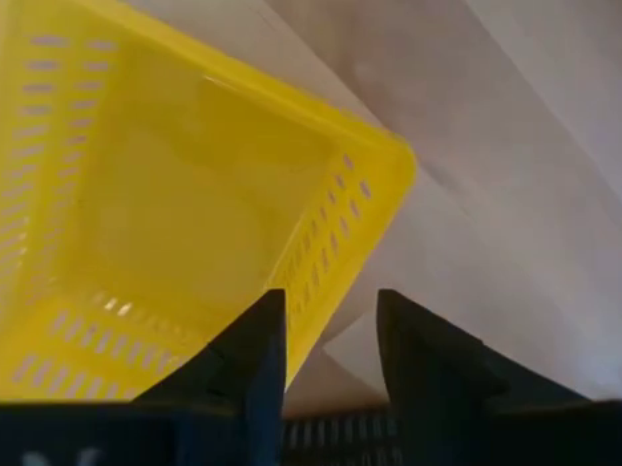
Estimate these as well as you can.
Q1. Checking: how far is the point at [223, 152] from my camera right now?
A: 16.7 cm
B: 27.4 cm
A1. A: 16.7 cm

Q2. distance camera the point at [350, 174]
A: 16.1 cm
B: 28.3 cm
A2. A: 16.1 cm

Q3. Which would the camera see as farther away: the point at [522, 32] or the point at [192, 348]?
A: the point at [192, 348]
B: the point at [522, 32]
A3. A: the point at [192, 348]

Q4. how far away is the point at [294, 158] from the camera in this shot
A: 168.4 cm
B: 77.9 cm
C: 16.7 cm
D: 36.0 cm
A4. C: 16.7 cm

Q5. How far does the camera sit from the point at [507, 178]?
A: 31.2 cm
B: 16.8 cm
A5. B: 16.8 cm

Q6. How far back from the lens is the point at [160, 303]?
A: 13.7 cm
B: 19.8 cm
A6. B: 19.8 cm

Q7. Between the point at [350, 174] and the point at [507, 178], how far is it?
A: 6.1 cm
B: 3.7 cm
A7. A: 6.1 cm

